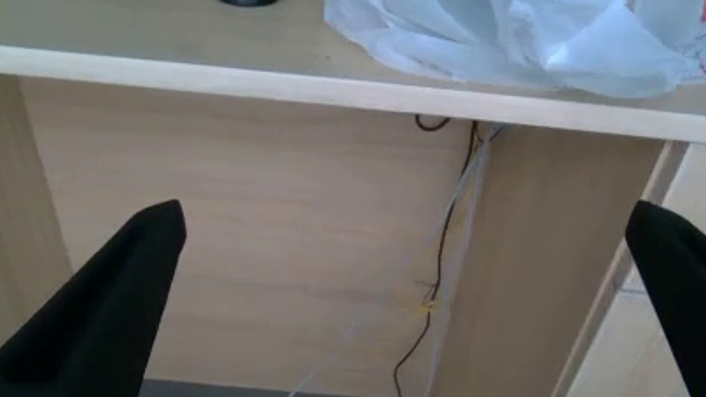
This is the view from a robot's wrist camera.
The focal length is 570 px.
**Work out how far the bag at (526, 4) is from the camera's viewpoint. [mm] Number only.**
276

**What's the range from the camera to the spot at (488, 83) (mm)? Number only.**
356

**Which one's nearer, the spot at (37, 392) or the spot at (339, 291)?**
spot at (37, 392)

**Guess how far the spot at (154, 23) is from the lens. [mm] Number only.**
413

